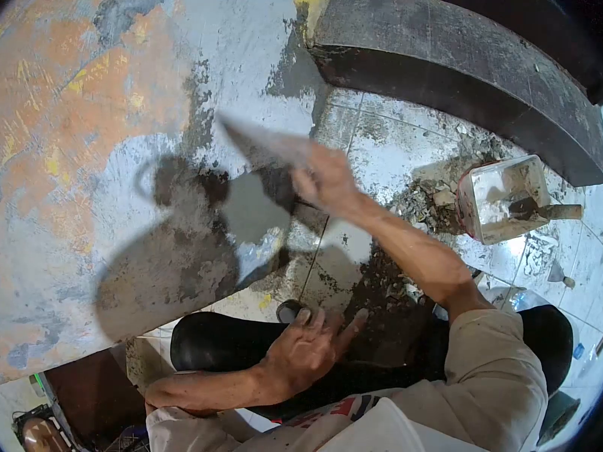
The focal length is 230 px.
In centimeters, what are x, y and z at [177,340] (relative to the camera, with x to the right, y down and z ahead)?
(-19.3, 18.2, 29.8)

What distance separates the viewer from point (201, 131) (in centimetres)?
26.1

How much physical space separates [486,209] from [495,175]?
0.105 m

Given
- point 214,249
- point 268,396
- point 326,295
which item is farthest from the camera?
point 326,295

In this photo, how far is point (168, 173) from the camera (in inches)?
9.23

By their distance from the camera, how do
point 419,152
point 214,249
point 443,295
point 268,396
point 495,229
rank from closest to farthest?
point 268,396
point 443,295
point 214,249
point 495,229
point 419,152

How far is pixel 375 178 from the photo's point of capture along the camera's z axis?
577 mm

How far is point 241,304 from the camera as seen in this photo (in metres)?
0.730

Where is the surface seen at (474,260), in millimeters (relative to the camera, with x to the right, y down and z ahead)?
(467, 87, 492)

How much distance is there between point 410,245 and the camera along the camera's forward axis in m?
0.320

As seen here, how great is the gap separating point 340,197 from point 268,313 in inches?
20.52

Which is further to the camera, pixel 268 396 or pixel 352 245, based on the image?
pixel 352 245

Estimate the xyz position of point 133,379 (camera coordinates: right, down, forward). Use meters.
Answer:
(-1.306, 1.224, 1.170)

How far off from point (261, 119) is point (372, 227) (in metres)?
0.261

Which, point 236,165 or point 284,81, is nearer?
point 236,165

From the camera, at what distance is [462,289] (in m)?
0.278

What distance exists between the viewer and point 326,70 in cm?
50.2

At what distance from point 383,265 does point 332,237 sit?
15.6 cm

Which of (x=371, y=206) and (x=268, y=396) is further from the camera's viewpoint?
(x=371, y=206)

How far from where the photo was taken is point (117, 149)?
161mm

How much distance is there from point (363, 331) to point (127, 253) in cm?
61.3

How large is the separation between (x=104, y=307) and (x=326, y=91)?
0.701m

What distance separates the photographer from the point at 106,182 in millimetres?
161
